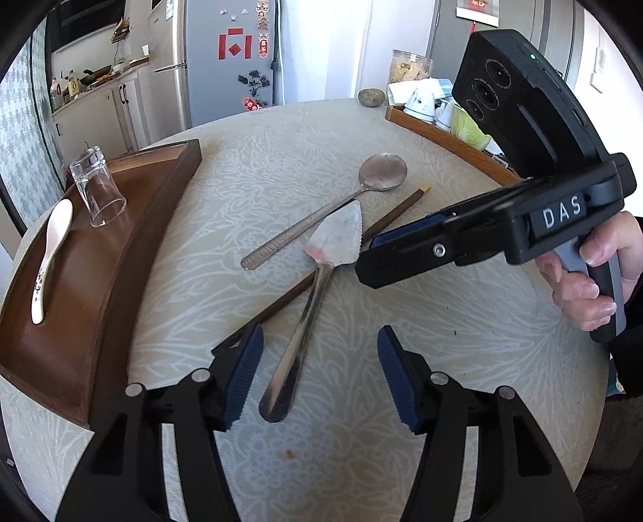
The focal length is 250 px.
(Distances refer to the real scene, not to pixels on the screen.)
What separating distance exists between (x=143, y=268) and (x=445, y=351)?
0.201 meters

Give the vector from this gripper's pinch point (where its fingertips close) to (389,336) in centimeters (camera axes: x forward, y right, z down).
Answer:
(-3.0, 3.0, -0.4)

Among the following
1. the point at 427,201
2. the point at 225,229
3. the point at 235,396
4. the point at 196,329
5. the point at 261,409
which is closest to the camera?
the point at 235,396

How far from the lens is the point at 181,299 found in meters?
0.136

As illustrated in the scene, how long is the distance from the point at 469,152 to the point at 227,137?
14.46 inches

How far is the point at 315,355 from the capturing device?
12.4 cm

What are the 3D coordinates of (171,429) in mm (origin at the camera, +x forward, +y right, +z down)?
(87, -74, 82)

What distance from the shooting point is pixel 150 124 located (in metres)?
0.828

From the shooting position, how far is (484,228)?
0.242 feet

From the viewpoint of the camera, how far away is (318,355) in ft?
0.407

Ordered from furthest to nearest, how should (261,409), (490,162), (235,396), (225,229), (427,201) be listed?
(490,162) → (427,201) → (225,229) → (261,409) → (235,396)

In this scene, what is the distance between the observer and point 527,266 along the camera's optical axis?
18.3cm

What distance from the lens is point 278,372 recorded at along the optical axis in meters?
0.116

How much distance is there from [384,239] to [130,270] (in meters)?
0.164

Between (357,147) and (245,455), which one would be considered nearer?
(245,455)

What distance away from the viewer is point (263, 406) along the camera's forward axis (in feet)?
0.339

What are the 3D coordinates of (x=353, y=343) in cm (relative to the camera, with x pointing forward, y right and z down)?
(13.0, 1.9, 4.2)

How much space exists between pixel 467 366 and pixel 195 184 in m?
0.275

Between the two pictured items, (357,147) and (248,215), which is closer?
(248,215)

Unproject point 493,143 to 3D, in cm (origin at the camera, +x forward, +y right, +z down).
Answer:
(31.5, 30.5, -21.5)

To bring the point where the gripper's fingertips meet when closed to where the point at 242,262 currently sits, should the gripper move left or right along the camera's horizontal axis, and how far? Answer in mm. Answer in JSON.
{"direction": "left", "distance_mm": 51}

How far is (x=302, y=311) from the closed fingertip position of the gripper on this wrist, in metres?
0.016

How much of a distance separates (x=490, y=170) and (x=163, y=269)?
430 mm

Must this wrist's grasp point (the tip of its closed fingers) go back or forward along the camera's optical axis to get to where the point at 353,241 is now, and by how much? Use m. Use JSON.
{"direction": "forward", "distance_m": 0.040}

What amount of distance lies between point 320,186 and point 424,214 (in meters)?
0.100

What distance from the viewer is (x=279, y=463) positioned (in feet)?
0.282

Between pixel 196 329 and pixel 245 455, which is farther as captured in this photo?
pixel 196 329
